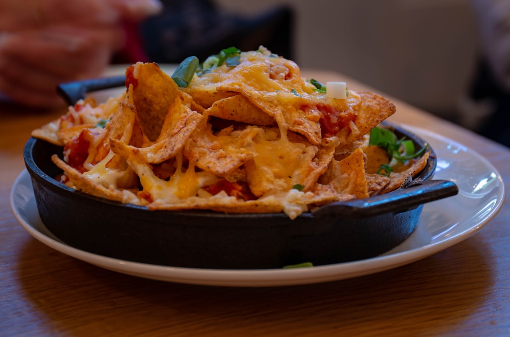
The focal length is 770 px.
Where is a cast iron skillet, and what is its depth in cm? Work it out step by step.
Pixel: (229, 231)
Endpoints: (42, 218), (452, 194)
Apparent size = sqrt((452 - 42)^2 + (218 - 194)^2) = 411 px
True size ≈ 20.1 cm
Depth = focal length * true size / apparent size = 770 * 20.1 / 411 = 37.7 cm
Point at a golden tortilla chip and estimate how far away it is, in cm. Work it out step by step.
Pixel: (171, 132)
Endpoints: (145, 161), (190, 98)
Apparent size = sqrt((190 - 145)^2 + (161 - 98)^2) = 77 px
True size ≈ 4.0 cm
Depth = focal length * true size / apparent size = 770 * 4.0 / 77 = 40.0 cm
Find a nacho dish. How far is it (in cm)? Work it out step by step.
Pixel: (231, 138)
Endpoints: (32, 135), (427, 150)
Apparent size = sqrt((427 - 32)^2 + (150 - 135)^2) = 395 px
True size ≈ 21.3 cm
Depth = focal length * true size / apparent size = 770 * 21.3 / 395 = 41.5 cm
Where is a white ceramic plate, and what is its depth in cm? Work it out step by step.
Pixel: (417, 247)
Endpoints: (28, 232), (500, 207)
Apparent size = sqrt((500 - 28)^2 + (232 - 207)^2) = 473 px
True size ≈ 26.5 cm
Depth = focal length * true size / apparent size = 770 * 26.5 / 473 = 43.1 cm
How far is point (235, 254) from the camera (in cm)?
37.4
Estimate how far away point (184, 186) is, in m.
0.386
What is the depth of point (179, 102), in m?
0.417
